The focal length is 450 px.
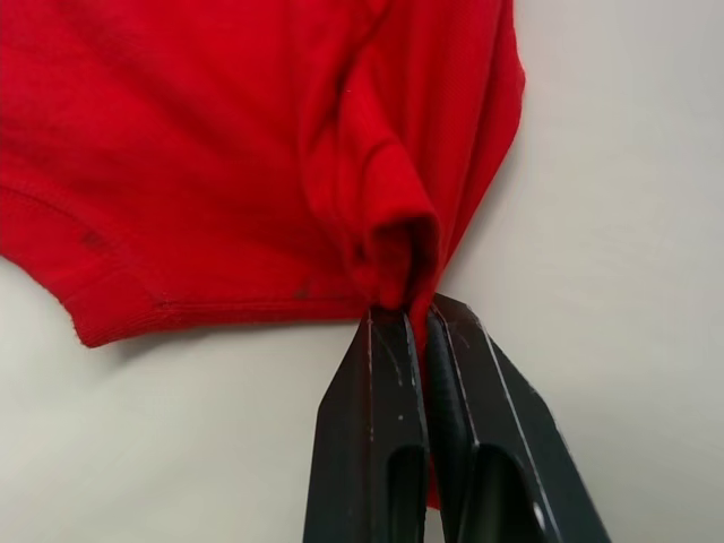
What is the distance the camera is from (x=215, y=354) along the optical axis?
0.360 ft

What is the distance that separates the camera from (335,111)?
0.338 ft

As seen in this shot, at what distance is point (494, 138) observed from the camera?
0.10m

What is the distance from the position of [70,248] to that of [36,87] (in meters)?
0.05

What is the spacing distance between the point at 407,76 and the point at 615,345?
7.3cm

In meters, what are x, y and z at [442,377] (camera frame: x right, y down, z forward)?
(0.012, 0.016, 0.067)

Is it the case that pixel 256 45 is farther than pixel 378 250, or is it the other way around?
pixel 256 45

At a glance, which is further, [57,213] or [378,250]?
[57,213]

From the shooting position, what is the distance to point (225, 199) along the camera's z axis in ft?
0.36

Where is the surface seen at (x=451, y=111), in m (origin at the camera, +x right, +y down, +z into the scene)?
(0.019, -0.033, 0.093)

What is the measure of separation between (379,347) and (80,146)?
0.11 metres

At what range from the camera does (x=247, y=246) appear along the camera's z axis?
107 millimetres

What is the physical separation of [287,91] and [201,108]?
0.02m

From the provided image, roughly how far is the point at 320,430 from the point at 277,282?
0.05 meters

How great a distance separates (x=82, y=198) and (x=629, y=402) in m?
0.14

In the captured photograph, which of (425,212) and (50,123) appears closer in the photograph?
(425,212)

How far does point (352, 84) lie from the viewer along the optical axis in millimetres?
101

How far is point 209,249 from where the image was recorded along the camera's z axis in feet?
0.36

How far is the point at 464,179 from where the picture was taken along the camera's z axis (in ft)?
0.31

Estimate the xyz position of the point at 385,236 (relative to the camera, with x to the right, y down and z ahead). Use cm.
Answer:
(0.4, -0.6, 8.2)

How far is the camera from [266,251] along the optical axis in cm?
10.6
